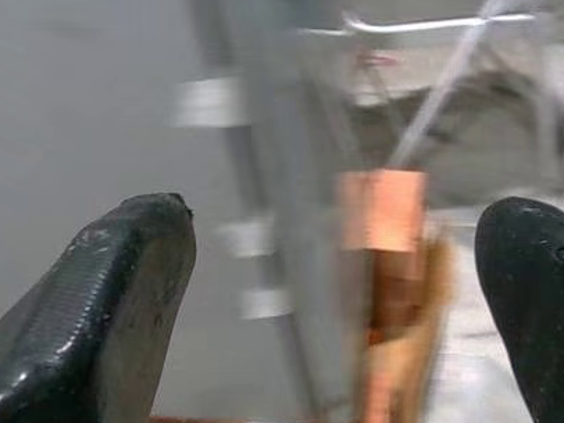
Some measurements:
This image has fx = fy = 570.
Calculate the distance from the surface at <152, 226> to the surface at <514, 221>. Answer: 56 mm.
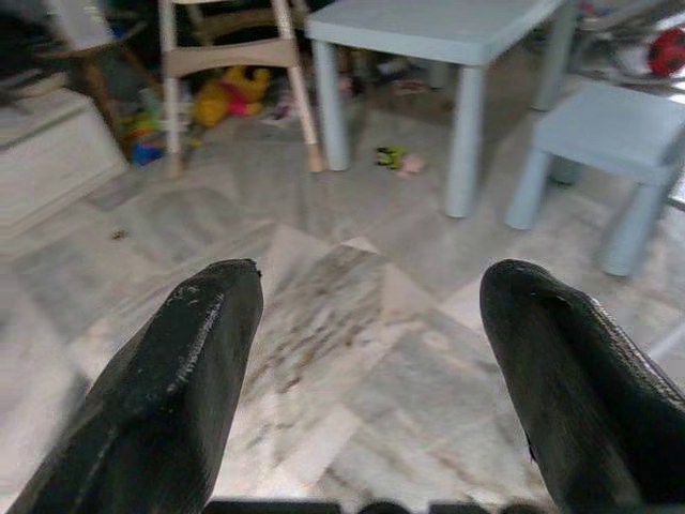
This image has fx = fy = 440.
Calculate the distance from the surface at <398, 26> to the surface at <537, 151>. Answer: 436 mm.
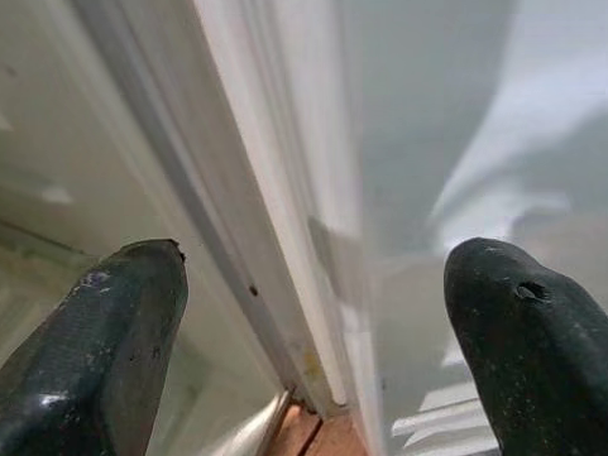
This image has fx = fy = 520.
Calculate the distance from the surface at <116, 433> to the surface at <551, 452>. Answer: 56 mm.
